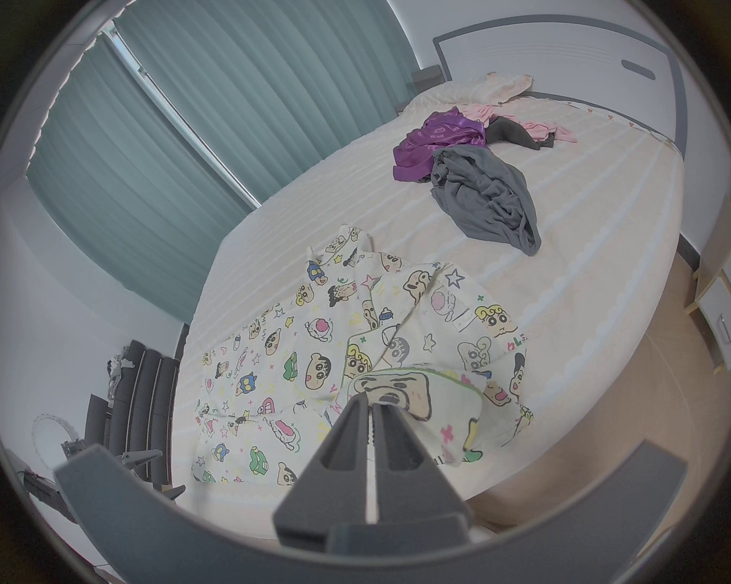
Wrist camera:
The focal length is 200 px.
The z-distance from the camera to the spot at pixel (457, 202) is 0.302 metres.
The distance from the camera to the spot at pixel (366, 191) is 0.520 metres.
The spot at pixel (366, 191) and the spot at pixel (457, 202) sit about 0.297 metres from each other.
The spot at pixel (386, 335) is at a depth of 0.243 metres.
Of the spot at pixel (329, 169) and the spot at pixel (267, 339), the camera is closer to the spot at pixel (267, 339).
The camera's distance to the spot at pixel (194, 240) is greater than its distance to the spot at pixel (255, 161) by 0.187 metres.
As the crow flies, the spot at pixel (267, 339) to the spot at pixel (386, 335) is 0.248 metres.
